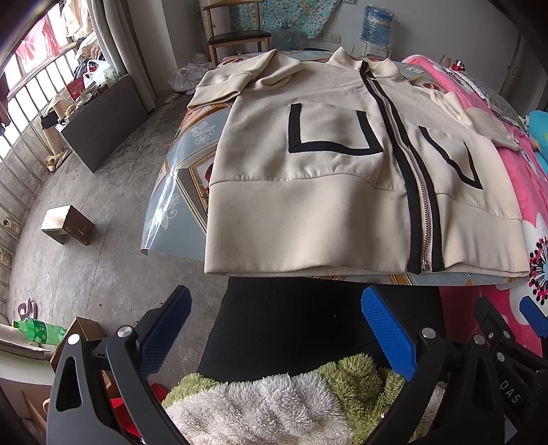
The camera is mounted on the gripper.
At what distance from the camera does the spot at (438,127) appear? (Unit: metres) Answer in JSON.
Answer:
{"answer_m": 0.270}
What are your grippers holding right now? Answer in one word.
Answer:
Nothing
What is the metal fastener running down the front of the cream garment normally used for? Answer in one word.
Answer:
Closing
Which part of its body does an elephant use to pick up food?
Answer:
Its trunk
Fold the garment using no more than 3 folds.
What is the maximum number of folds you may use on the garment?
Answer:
3 folds
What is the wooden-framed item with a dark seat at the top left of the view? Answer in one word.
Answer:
Chair
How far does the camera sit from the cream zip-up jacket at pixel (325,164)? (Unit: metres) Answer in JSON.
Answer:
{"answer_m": 0.223}
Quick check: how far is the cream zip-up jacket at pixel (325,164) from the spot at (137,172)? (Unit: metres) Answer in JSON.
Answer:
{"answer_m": 1.088}
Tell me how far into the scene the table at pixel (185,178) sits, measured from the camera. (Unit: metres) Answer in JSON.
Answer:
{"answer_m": 0.237}
